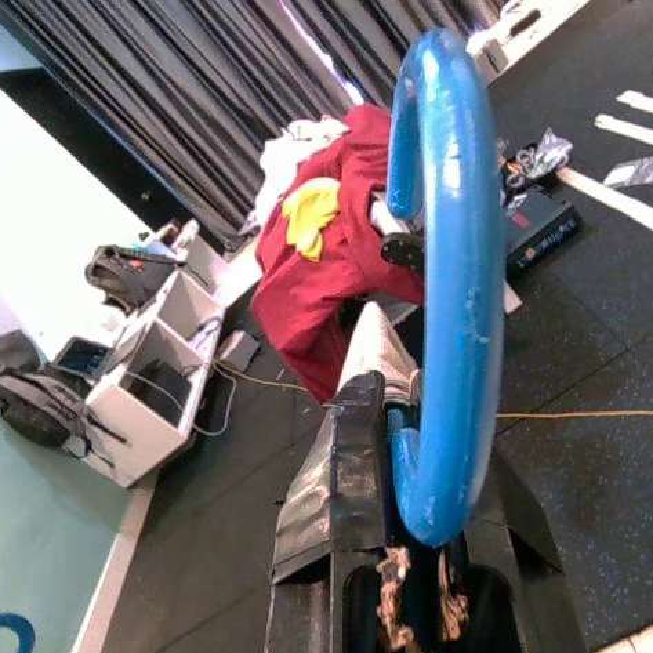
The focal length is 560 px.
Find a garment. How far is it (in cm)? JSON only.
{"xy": [309, 207], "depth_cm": 129.2}
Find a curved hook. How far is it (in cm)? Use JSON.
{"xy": [442, 148], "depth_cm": 5.3}
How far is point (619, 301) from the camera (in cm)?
113.7
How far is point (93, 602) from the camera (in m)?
1.623
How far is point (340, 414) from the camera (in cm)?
8.0
